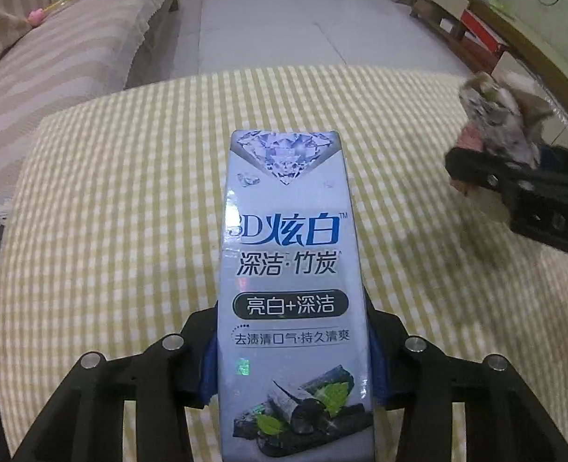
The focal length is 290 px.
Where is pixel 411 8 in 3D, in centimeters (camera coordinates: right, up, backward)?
(92.8, 163.3, -149.7)

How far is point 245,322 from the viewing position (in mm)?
88

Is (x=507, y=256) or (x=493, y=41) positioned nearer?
(x=507, y=256)

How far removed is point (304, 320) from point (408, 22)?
200.3 centimetres

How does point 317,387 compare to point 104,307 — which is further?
point 104,307

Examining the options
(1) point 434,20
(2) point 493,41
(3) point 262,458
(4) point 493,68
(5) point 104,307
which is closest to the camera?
(3) point 262,458

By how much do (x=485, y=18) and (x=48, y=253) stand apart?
1724 millimetres

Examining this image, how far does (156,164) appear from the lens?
7.43 inches

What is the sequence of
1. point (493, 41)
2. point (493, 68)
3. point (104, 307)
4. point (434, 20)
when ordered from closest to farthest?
1. point (104, 307)
2. point (493, 41)
3. point (493, 68)
4. point (434, 20)

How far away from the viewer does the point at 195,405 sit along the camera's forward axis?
0.069 m

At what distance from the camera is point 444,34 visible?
3.933 feet

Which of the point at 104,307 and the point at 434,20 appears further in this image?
the point at 434,20

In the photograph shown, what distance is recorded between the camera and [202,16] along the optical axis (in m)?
1.197

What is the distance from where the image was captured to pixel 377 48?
1.103 m

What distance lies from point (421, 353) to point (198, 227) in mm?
139

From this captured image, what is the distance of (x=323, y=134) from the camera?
120 millimetres

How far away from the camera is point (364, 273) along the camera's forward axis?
16.2 cm

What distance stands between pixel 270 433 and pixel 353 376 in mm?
32

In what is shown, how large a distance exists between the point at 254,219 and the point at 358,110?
0.173 metres

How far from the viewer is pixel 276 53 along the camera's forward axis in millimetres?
1015

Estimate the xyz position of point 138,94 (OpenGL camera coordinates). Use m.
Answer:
(-0.140, 0.128, -0.226)

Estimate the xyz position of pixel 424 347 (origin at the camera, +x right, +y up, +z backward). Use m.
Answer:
(0.043, -0.036, -0.076)

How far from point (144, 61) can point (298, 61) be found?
64.4 cm
